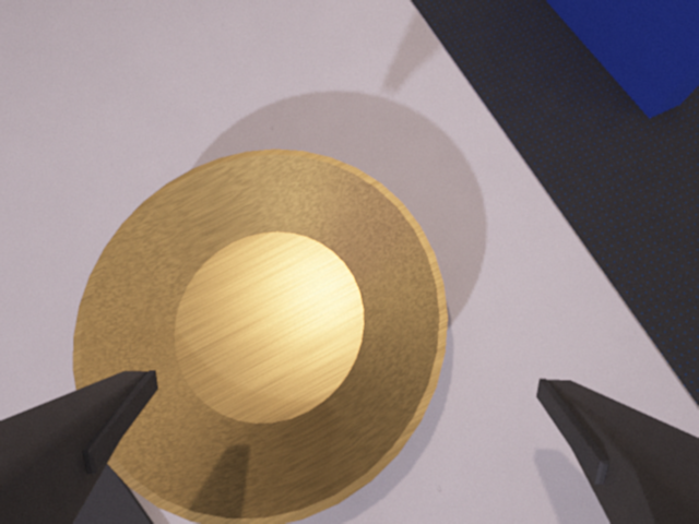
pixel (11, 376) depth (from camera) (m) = 0.19
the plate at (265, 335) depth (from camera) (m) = 0.18
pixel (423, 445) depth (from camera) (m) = 0.17
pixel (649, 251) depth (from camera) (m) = 0.90
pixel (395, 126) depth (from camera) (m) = 0.22
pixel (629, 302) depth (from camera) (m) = 0.87
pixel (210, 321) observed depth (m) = 0.19
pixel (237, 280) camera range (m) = 0.19
